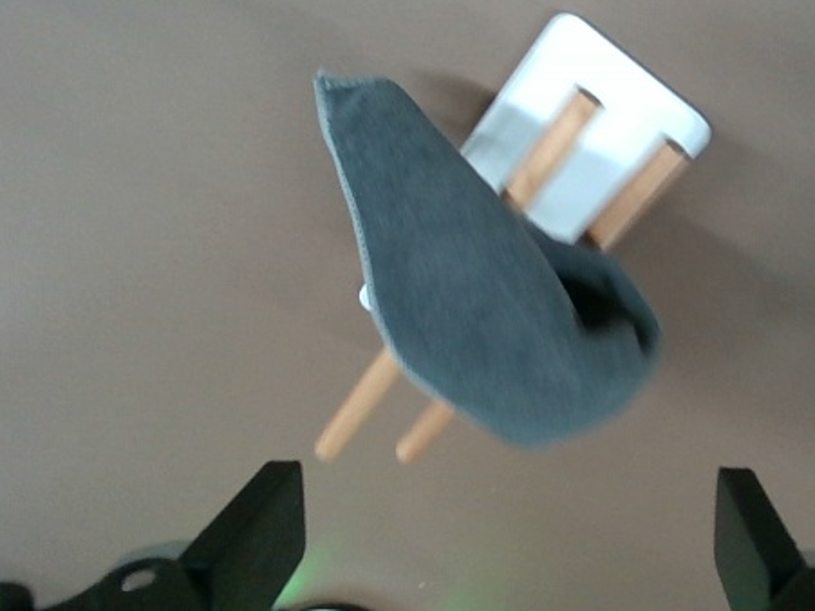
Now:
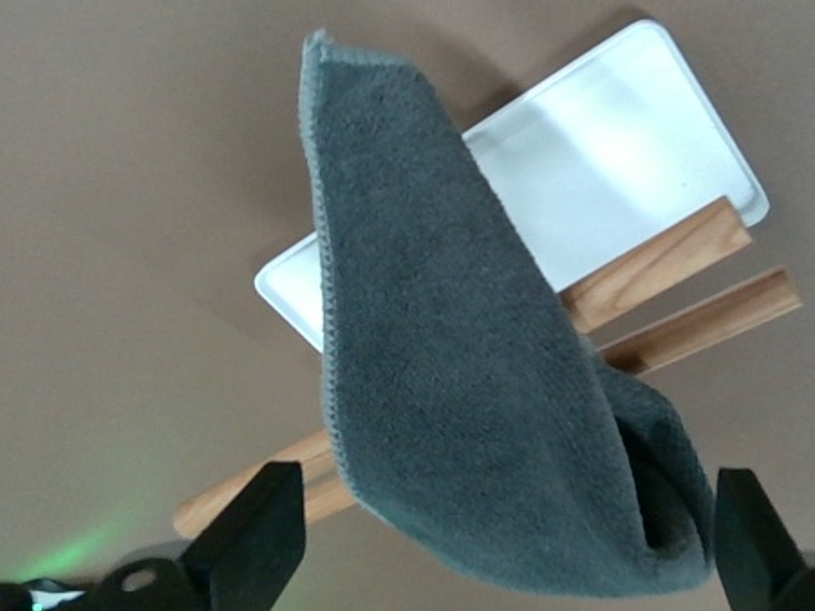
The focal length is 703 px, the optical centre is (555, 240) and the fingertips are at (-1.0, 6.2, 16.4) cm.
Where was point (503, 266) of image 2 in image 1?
[445, 170]
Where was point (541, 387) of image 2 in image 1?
[492, 246]
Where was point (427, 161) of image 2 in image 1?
[394, 125]
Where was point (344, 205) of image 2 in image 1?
[353, 169]
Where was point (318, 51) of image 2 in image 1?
[323, 83]
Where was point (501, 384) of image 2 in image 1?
[466, 252]
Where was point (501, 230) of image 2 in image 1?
[443, 150]
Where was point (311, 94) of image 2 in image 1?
[325, 111]
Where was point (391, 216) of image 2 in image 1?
[379, 165]
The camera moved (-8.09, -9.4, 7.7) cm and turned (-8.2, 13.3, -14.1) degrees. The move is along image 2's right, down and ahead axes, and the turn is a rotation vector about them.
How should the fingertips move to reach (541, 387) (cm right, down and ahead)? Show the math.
Match in image 1: (492, 246)
Lens distortion: small
With the camera's turn undone = (492, 246) rotated by (8.2, -13.3, 14.1) degrees = (334, 106)
Shift in y = 106 − 387 = -281 px
Pixels from centre = 106 − 240 = -134 px
Depth = (focal length × move down − pixels from centre × move ahead) / shift = (703 × (-9.4) − (-134) × 7.7) / (-281) = (-6608.2 − (-1031.8)) / (-281) = -5576.4 / (-281) = 19.8 cm
Right of the camera = (x − centre x) × depth / focal length = (541 − 555) × 19.8 / 703 = -0.4 cm
Down from the camera = (y − centre y) × depth / focal length = (387 − 240) × 19.8 / 703 = 4.1 cm
From the fingertips = (right, down, depth) − fingertips = (-0.4, 4.1, 19.8) − (-1.0, 6.2, 16.4) = (0.6, -2.1, 3.4) cm
Between the fingers? no
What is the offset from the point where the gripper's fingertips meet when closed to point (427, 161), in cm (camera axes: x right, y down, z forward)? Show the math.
Match in image 1: (394, 125)
Lens distortion: small
With the camera's turn undone = (394, 125) rotated by (8.2, -13.3, 14.1) degrees = (252, -58)
Shift in y = -58 − 161 = -219 px
Pixels from centre = -58 − 240 = -298 px
Depth = (focal length × move down − pixels from centre × move ahead) / shift = (703 × (-9.4) − (-298) × 7.7) / (-219) = (-6608.2 − (-2294.6)) / (-219) = -4313.6 / (-219) = 19.7 cm
Right of the camera = (x − centre x) × depth / focal length = (427 − 555) × 19.7 / 703 = -3.6 cm
Down from the camera = (y − centre y) × depth / focal length = (161 − 240) × 19.7 / 703 = -2.2 cm
From the fingertips = (right, down, depth) − fingertips = (-3.6, -2.2, 19.7) − (-1.0, 6.2, 16.4) = (-2.6, -8.4, 3.3) cm
Between the fingers? no
